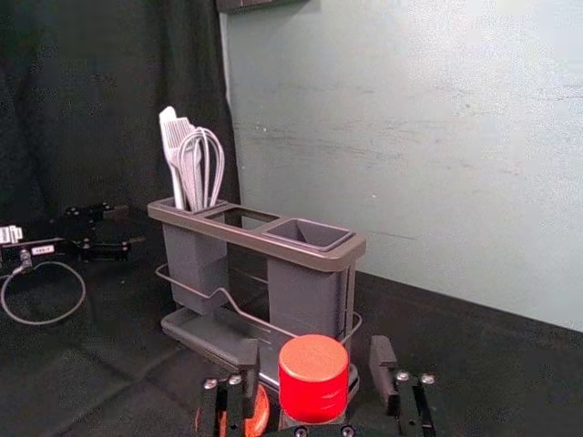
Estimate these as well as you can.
In this picture, how far from the camera is the surface at (181, 273)? Report lengths in cm.
about 39.5 centimeters

Tell me how far into the scene the red cap at (315, 379) sits, measured from the camera. Report lengths in cm.
about 13.5 centimeters

Depth-wise, which is further back, the surface at (218, 15) or the surface at (557, 400)?
the surface at (218, 15)

